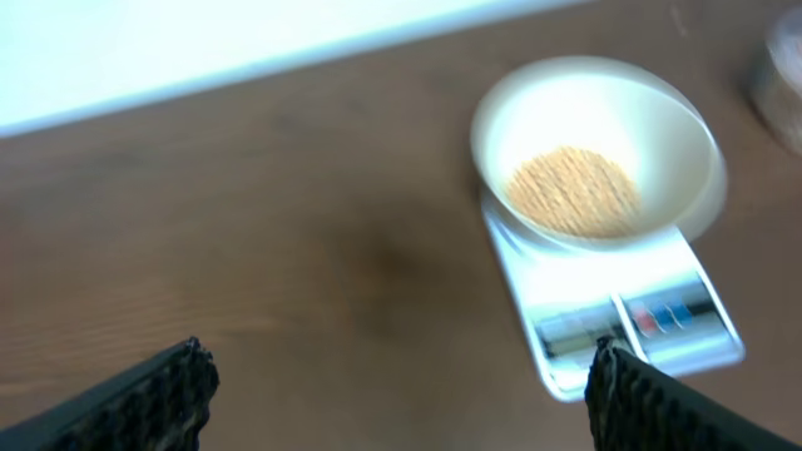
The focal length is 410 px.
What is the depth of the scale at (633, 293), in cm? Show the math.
Physical span ≈ 15.0 cm
Opposite edges: (519, 310), (690, 250)
Apparent span = sqrt((690 - 519)^2 + (310 - 250)^2) = 181 px
Distance = focal length * physical span / apparent span = 410 * 15.0 / 181 = 34.0 cm
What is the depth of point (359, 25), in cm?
51.9
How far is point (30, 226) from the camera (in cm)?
45.2
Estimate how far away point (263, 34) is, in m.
0.502
